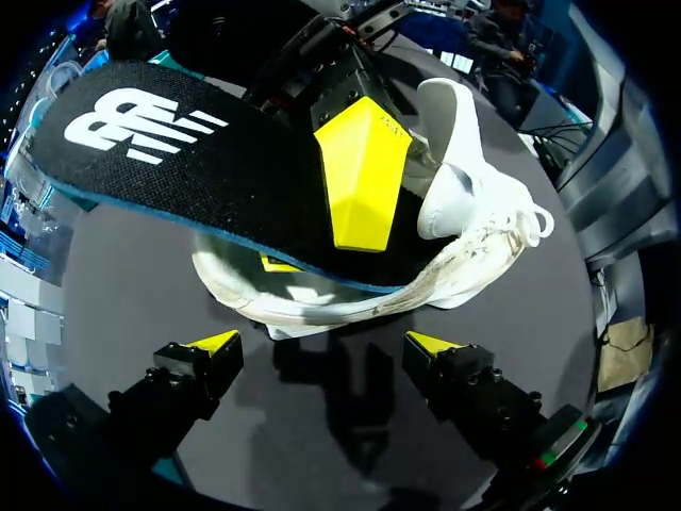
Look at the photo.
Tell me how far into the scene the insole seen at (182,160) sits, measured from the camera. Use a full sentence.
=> The insole seen at (182,160) is at a depth of 1.7 inches.
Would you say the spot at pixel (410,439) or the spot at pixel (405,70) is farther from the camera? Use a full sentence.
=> Of the spot at pixel (410,439) and the spot at pixel (405,70), the more remote from the camera is the spot at pixel (405,70).
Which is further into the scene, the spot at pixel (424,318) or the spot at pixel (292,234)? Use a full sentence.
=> In this photo, of the spot at pixel (424,318) and the spot at pixel (292,234), the more distant one is the spot at pixel (424,318).
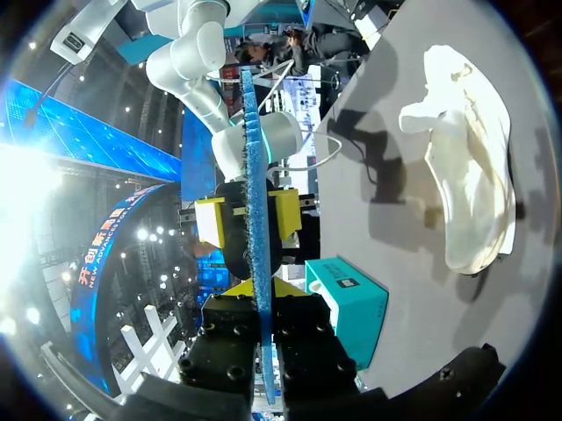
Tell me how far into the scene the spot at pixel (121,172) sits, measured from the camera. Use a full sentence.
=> The spot at pixel (121,172) is at a depth of 136.0 inches.
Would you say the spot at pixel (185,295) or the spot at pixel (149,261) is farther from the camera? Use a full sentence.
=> Of the spot at pixel (185,295) and the spot at pixel (149,261), the more remote from the camera is the spot at pixel (185,295).
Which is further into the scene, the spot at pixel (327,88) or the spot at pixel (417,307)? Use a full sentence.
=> In this photo, of the spot at pixel (327,88) and the spot at pixel (417,307), the more distant one is the spot at pixel (327,88).
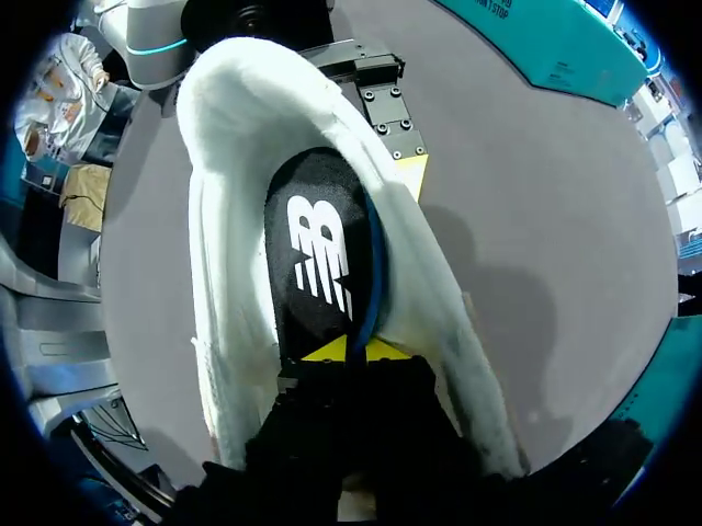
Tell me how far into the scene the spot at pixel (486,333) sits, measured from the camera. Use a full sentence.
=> The spot at pixel (486,333) is at a depth of 5.1 inches.
